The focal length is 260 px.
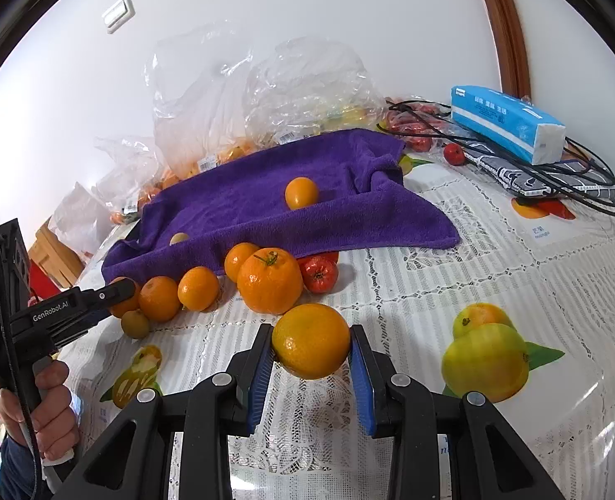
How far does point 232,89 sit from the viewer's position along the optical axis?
32.2 cm

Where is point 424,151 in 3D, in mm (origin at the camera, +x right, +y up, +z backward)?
(152, 132, -294)

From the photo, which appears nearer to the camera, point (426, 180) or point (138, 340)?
point (138, 340)

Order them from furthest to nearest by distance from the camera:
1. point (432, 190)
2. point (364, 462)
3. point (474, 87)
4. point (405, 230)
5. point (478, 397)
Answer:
point (474, 87) > point (432, 190) > point (405, 230) > point (364, 462) > point (478, 397)

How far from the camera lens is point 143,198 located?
425mm

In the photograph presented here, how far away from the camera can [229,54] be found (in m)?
0.29

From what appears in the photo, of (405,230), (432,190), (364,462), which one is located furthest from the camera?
(432,190)

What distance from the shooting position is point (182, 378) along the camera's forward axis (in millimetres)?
146

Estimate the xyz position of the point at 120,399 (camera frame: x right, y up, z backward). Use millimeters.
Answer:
(-149, -114, -135)

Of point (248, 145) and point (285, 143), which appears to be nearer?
point (285, 143)

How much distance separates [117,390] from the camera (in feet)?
0.47

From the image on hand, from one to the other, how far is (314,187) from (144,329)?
0.665 ft

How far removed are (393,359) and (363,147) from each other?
0.22m

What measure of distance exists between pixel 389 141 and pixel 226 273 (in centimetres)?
25.1

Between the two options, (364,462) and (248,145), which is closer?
(364,462)

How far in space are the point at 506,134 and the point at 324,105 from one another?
24.3 centimetres

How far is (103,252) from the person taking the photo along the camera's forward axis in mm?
400

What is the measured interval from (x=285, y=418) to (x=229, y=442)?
36mm

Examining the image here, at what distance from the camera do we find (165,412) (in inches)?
2.29

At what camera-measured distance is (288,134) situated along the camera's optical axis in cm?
36.4

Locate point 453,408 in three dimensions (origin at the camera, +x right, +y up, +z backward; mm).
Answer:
(47, -50, -60)

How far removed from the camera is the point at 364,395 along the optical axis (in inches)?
2.81

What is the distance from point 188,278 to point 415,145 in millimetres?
306
